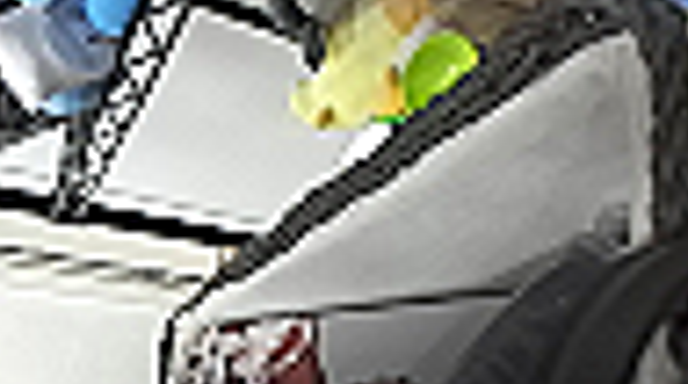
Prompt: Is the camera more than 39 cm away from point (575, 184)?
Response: no

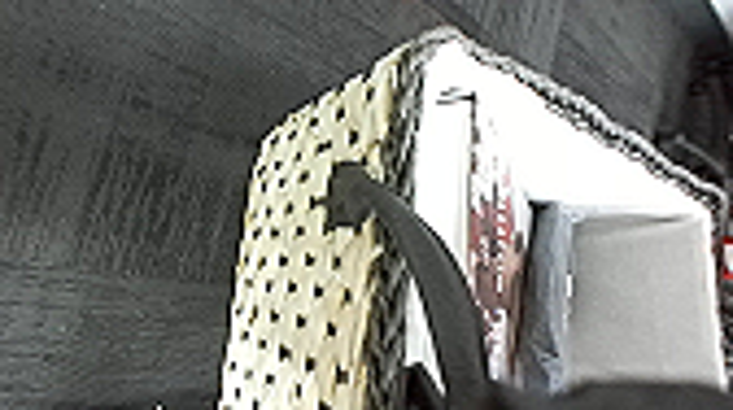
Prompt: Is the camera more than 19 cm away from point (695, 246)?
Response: yes

